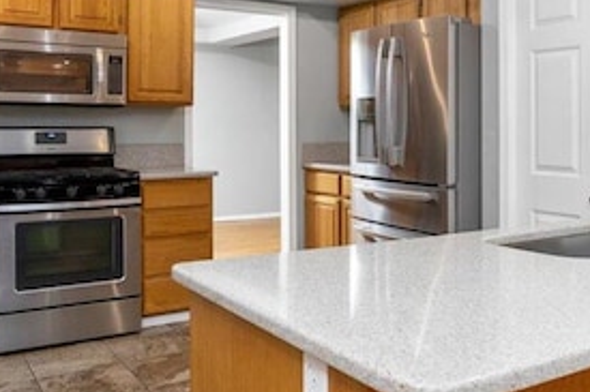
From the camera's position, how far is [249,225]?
8.79 metres

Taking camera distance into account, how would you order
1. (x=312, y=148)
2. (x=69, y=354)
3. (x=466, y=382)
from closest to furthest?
(x=466, y=382) < (x=69, y=354) < (x=312, y=148)

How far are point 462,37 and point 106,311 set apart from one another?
252 cm

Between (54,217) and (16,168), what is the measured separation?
560mm

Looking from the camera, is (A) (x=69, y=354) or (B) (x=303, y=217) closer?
(A) (x=69, y=354)

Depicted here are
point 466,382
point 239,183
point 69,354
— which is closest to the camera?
point 466,382

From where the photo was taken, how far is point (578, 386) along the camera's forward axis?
1.26 meters

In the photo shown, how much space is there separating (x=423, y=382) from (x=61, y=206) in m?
3.51

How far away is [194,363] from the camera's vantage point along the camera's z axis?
1682mm

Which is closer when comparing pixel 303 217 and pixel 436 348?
pixel 436 348

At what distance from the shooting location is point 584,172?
304 cm

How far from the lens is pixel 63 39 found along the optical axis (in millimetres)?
4231

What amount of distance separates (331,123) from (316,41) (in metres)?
0.64

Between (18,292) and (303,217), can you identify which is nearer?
(18,292)

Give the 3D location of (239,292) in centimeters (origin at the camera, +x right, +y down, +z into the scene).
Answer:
(-10, 18, 136)

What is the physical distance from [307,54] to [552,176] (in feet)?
8.57

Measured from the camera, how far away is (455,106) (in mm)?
3524

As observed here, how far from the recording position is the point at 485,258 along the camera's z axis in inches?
63.2

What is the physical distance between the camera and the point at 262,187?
9.33m

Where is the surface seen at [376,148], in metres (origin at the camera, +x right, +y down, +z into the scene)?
(0.49, -0.28, 4.13)

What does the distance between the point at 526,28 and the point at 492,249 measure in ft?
6.38

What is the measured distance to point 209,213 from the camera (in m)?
4.54

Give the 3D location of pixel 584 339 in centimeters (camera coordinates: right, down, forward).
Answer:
(42, 21, 100)
